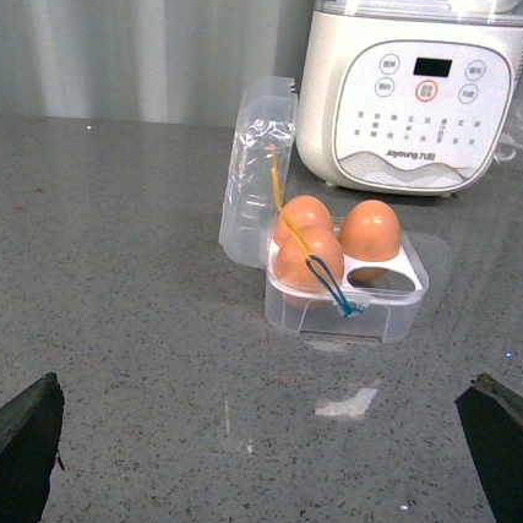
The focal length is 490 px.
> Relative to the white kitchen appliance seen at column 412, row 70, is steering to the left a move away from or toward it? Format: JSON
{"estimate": "away from"}
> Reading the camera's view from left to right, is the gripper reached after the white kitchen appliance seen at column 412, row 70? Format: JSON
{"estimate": "no"}
